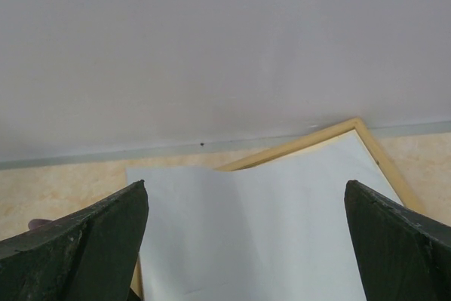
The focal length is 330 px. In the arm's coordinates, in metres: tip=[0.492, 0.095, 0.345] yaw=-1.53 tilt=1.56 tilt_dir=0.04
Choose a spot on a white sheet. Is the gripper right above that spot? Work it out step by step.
White sheet: pixel (246, 254)
Where the gripper would land: below the picture
Offset right in the picture ≈ -0.060 m
Offset up in the picture ≈ 0.089 m
Picture right, in the arm's axes = (cos(yaw), sin(yaw)) = (cos(-1.53), sin(-1.53)) = (0.041, -0.999)
Picture up, in the arm's axes = (-sin(yaw), cos(yaw)) = (0.999, 0.041)
Move = offset right × picture right + offset up × picture up = -0.060 × (0.041, -0.999) + 0.089 × (0.999, 0.041) = (0.086, 0.064) m
New position = tip + move = (0.492, 0.095) + (0.086, 0.064) = (0.578, 0.159) m
Distance to move = √(0.086² + 0.064²) = 0.107 m
Lined up (within 0.02 m)? 0.107 ≥ 0.02, so no
